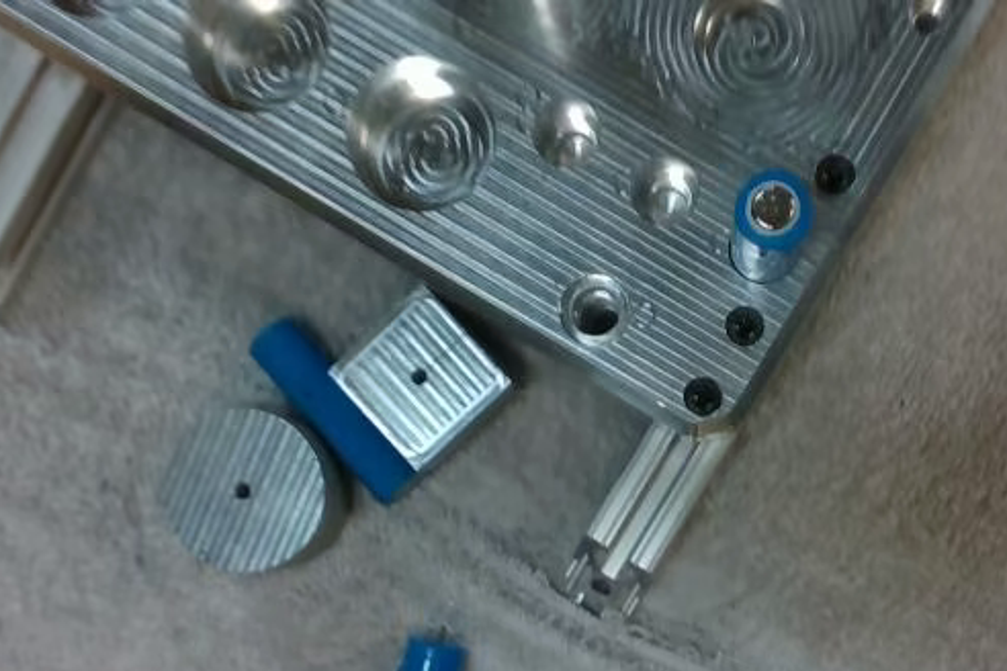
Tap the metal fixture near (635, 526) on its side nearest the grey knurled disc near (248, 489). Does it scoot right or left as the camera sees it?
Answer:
right
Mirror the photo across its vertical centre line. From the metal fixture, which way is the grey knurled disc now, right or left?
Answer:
right
